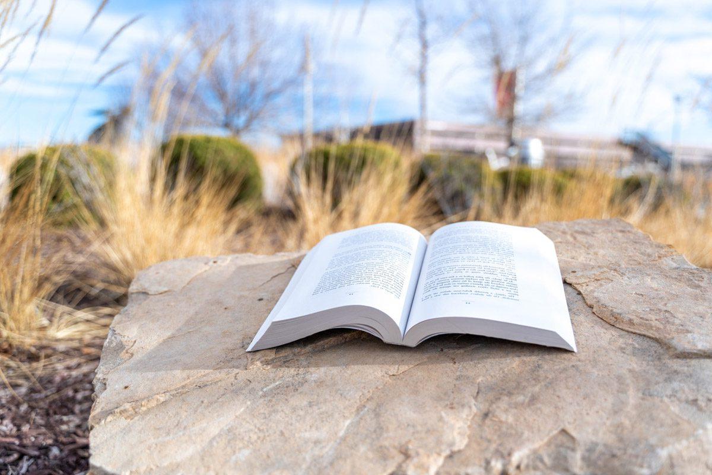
- Would the book's right page @ (490,285) go between two walls 8cm apart?
= no
- Where along the depth axis is the book's right page @ (490,285), counting from the camera in centimeters? A rough figure will do. Leave out the unit.
= 64
- Estimate the camera's range to the book's left page @ (350,285). Measure in centimeters. A rough figure will do. Leave out the unit.
= 65
